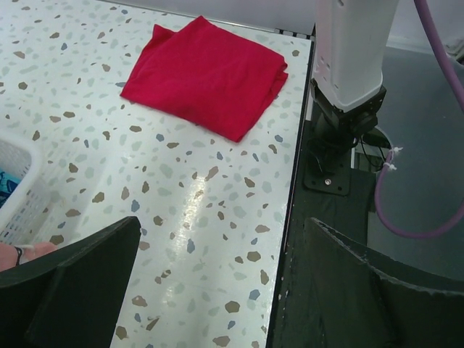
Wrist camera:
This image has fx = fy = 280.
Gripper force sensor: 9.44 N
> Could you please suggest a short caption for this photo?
Robot workspace with a speckled tabletop
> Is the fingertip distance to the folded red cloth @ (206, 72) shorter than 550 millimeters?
Yes
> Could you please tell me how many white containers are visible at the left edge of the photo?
There is one white container at the left edge.
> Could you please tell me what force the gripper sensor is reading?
The gripper force sensor reads 9.44 N.
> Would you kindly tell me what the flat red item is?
A folded cloth
